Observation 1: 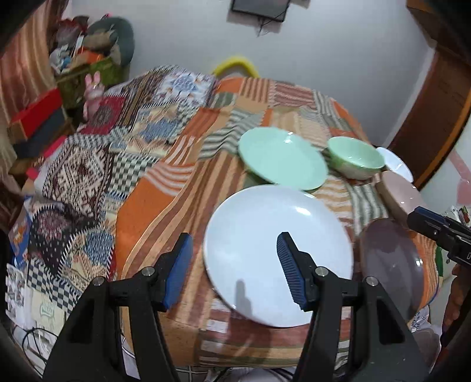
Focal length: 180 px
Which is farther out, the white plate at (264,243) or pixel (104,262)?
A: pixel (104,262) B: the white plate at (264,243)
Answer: A: pixel (104,262)
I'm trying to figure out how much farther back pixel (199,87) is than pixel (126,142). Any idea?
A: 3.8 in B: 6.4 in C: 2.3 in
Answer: B: 6.4 in
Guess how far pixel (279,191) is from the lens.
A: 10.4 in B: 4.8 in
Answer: A: 10.4 in
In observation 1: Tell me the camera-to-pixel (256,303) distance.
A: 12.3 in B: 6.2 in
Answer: B: 6.2 in
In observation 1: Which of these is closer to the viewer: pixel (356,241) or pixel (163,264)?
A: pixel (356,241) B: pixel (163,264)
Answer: B: pixel (163,264)
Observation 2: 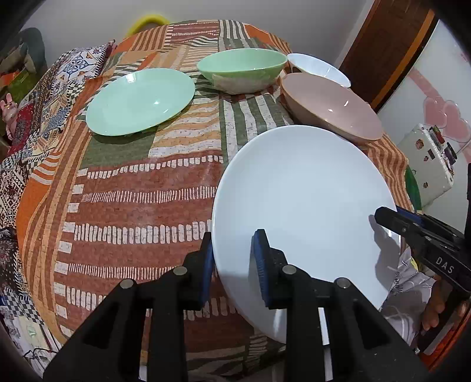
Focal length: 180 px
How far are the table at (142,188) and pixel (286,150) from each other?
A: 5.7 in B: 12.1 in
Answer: A: 5.7 in
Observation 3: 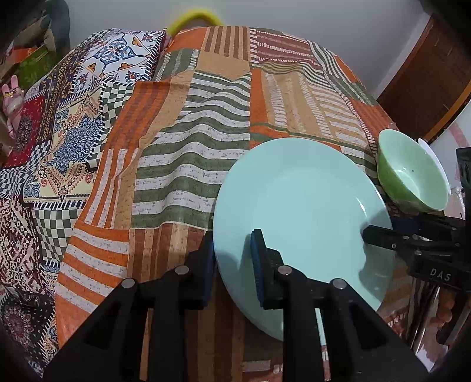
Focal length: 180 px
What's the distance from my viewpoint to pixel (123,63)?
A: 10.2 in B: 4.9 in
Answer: A: 10.2 in
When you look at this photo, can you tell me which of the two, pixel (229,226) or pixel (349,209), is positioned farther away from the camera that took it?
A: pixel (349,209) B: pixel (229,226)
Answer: A: pixel (349,209)
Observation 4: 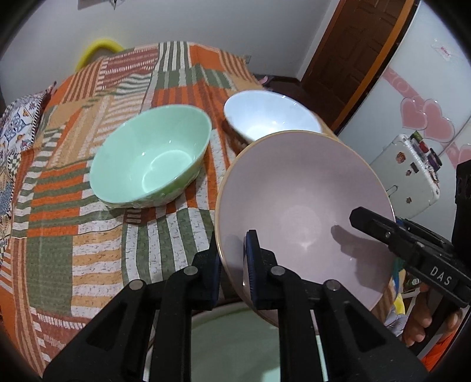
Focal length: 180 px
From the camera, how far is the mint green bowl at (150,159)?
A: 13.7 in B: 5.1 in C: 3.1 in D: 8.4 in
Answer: D: 8.4 in
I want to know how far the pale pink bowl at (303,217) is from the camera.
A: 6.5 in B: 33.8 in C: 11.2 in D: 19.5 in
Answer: A: 6.5 in
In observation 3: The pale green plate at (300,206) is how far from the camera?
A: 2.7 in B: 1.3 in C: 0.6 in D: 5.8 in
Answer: D: 5.8 in
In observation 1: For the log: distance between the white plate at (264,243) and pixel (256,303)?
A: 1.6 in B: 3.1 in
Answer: B: 3.1 in
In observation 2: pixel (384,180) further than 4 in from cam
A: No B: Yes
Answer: B: Yes
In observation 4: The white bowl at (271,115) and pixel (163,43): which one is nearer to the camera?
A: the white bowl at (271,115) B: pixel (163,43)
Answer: A: the white bowl at (271,115)
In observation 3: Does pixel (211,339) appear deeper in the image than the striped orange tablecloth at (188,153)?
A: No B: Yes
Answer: A: No
